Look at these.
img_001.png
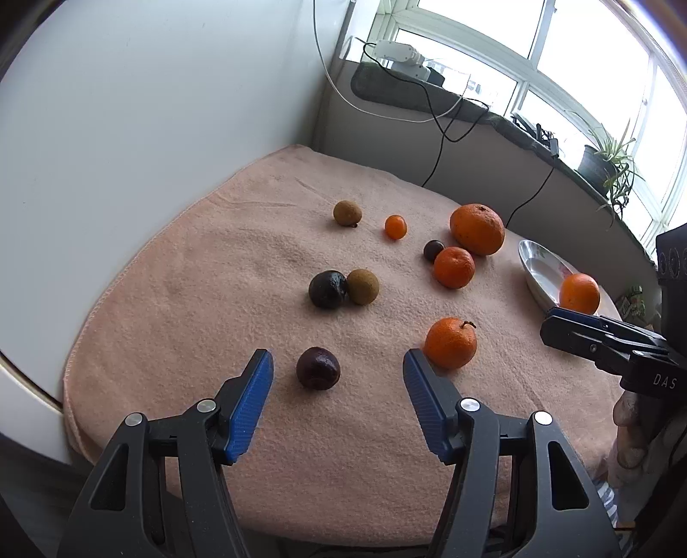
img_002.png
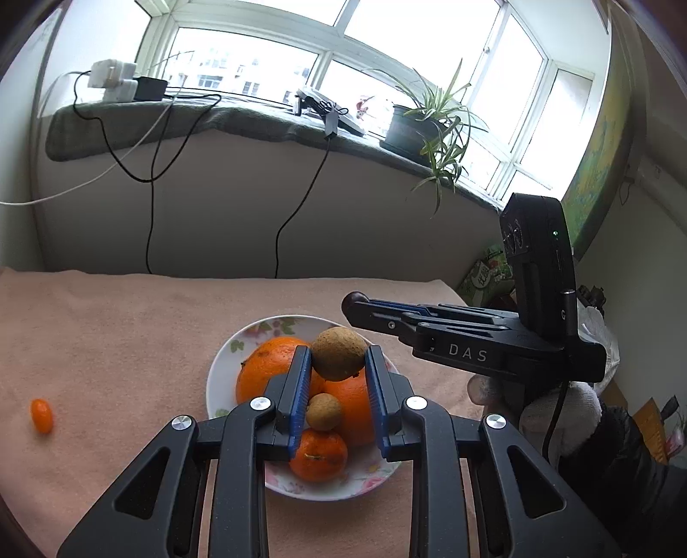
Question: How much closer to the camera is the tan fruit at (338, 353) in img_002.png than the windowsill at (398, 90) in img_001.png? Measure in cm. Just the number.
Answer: 30.2

